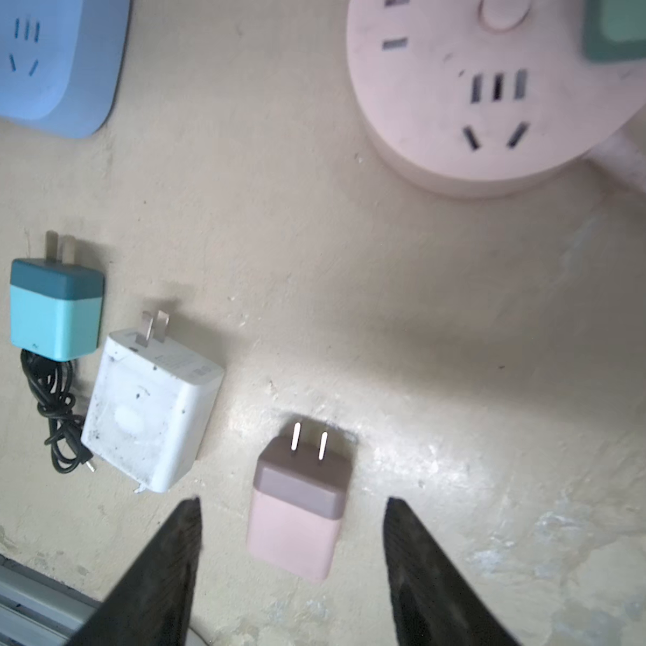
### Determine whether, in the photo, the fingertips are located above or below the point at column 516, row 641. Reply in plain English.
In the photo, the fingertips are above the point at column 516, row 641.

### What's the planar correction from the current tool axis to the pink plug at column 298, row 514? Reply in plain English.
Aligning the claw with the pink plug at column 298, row 514 in the end effector's frame takes 0.002 m right and 0.054 m down.

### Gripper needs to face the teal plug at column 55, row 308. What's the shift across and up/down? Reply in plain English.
The in-plane displacement between the gripper axis and the teal plug at column 55, row 308 amounts to 0.123 m left and 0.010 m up.

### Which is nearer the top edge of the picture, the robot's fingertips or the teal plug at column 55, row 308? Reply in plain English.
The teal plug at column 55, row 308 is nearer the top of the picture than the robot's fingertips.

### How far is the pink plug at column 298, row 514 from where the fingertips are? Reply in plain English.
Right now, the pink plug at column 298, row 514 is 0.070 m from the gripper tips.

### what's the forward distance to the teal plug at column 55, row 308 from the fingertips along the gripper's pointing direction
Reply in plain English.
The forward offset of the teal plug at column 55, row 308 from the gripper's fingertips along the gripper's pointing direction is 0.106 m.

